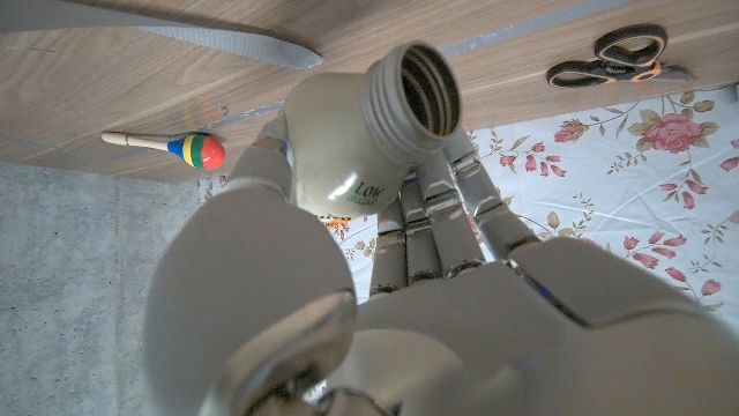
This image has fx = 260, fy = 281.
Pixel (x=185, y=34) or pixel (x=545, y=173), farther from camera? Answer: pixel (x=545, y=173)
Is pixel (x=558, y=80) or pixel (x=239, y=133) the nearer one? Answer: pixel (x=558, y=80)
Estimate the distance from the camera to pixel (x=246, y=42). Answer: approximately 9.5 in
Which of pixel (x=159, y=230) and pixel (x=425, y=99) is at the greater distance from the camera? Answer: pixel (x=159, y=230)
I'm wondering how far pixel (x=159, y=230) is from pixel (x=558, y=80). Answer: approximately 42.8 in
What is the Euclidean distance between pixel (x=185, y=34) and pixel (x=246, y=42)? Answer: approximately 2.0 in
